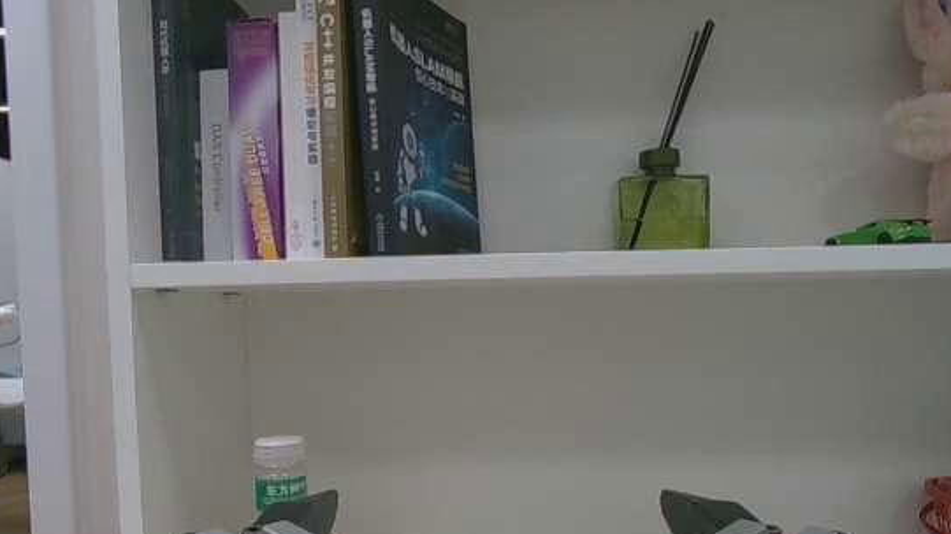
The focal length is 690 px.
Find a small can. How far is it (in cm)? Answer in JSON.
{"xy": [280, 454], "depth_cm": 54.6}
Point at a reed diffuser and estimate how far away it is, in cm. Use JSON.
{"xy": [663, 204], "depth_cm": 68.6}
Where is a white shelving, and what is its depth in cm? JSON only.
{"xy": [730, 264], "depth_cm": 49.0}
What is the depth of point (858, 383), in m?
0.72
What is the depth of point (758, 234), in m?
0.72
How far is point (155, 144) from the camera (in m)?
0.56
